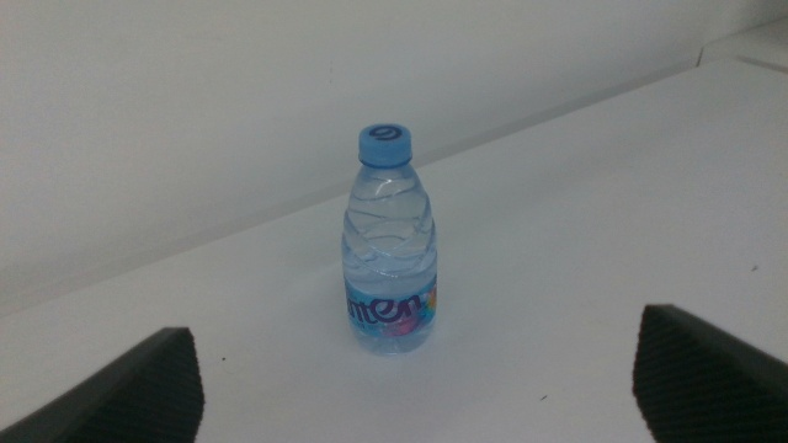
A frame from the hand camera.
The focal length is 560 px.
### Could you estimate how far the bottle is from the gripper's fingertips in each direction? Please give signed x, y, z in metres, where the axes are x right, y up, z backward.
[-0.010, 0.010, -0.232]

